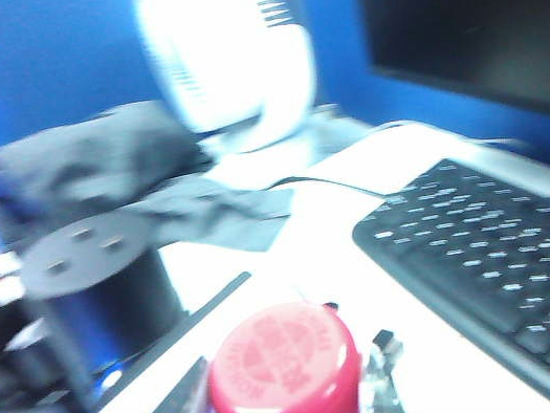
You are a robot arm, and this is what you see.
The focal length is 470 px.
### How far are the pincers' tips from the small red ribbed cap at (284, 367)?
About 0.004 m

